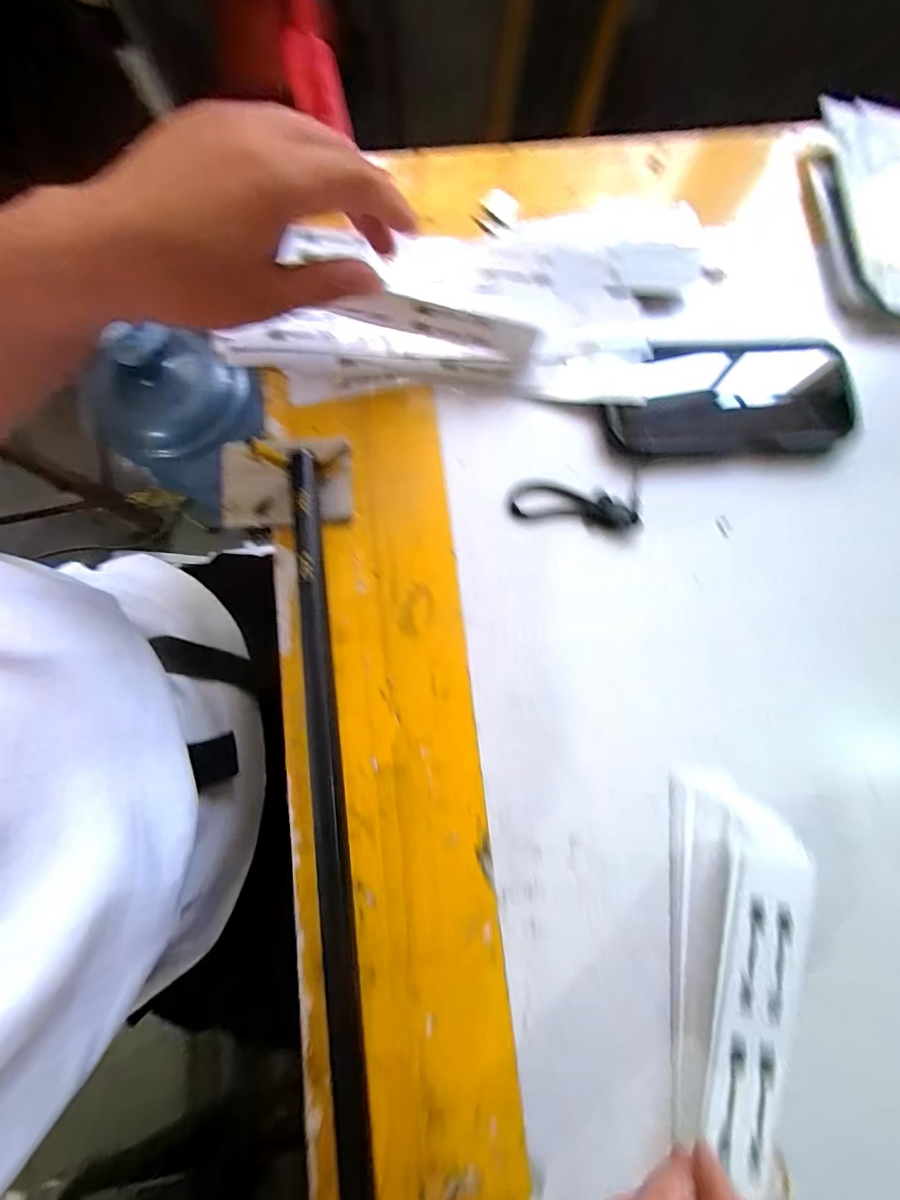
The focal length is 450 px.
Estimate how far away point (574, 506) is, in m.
0.291
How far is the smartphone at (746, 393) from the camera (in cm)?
29.8
